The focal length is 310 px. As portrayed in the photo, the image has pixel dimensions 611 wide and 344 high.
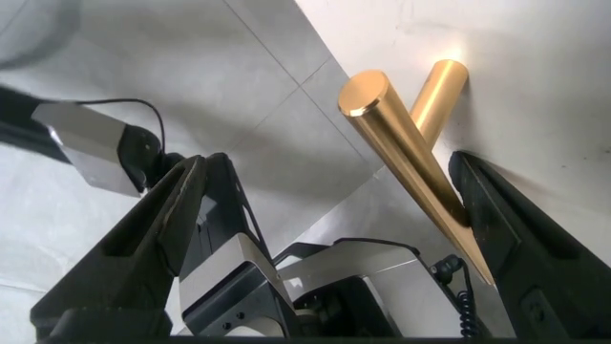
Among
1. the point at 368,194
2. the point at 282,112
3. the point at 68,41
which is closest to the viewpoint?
the point at 68,41

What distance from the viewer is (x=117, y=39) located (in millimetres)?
497

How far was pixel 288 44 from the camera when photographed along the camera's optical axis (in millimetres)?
569

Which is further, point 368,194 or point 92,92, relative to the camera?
point 368,194

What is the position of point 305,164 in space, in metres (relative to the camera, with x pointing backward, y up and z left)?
(-0.783, 0.014, -0.006)

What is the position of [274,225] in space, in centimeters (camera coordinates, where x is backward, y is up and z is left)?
(-91.2, -15.9, 8.5)

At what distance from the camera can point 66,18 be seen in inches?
18.52

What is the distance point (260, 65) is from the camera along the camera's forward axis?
583mm

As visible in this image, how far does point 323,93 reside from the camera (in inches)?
25.83

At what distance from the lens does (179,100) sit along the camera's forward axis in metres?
0.591

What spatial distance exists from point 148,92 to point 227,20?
0.640 feet

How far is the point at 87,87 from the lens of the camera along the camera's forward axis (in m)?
0.535

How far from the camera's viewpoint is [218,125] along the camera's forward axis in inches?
25.58

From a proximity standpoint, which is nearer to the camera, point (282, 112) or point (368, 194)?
point (282, 112)

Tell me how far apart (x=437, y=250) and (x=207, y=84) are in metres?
0.628

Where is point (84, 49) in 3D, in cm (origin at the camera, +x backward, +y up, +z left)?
(-49.7, 19.4, 35.0)

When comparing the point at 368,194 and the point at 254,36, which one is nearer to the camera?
the point at 254,36

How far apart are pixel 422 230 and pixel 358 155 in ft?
0.800

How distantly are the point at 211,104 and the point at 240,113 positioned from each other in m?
0.059

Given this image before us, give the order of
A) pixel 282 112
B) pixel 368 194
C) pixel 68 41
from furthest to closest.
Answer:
pixel 368 194, pixel 282 112, pixel 68 41

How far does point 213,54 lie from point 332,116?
0.283m

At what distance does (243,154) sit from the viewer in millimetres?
715

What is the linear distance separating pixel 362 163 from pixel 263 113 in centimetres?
31.3
